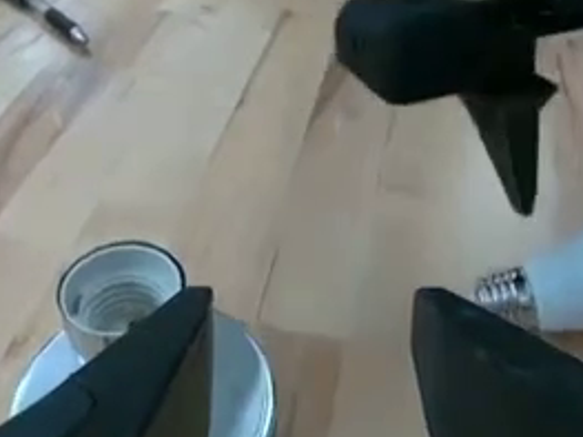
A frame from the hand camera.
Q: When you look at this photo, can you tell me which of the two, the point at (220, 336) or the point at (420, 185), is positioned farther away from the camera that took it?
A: the point at (420, 185)
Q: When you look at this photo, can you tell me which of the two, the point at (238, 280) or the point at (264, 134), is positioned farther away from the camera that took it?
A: the point at (264, 134)
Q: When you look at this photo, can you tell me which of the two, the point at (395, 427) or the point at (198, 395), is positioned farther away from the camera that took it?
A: the point at (395, 427)
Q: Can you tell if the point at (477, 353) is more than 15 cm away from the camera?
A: no
